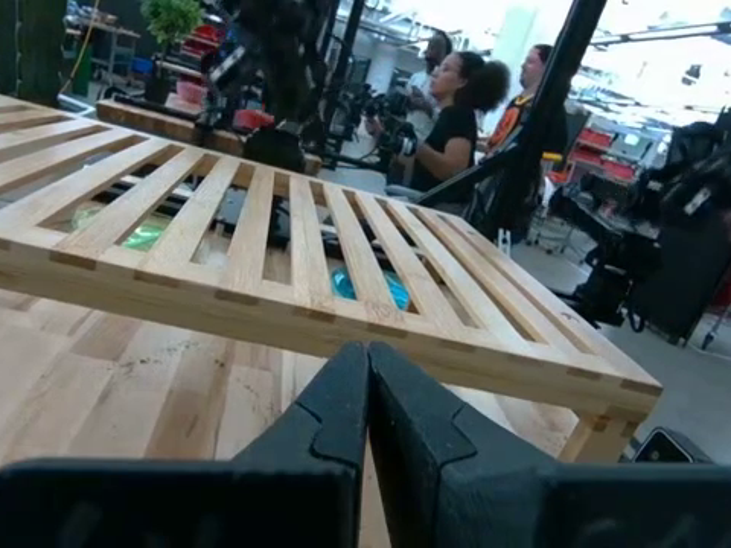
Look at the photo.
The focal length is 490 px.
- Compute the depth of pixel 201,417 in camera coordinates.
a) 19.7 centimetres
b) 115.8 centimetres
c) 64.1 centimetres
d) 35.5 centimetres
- d
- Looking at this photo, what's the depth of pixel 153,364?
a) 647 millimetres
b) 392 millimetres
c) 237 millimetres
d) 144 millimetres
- b
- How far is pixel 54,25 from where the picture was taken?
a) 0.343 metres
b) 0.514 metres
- b
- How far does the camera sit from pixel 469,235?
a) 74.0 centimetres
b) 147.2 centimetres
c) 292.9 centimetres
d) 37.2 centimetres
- d
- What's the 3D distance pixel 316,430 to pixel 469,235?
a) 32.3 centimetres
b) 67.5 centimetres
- a
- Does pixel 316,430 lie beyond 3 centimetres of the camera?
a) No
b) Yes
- b
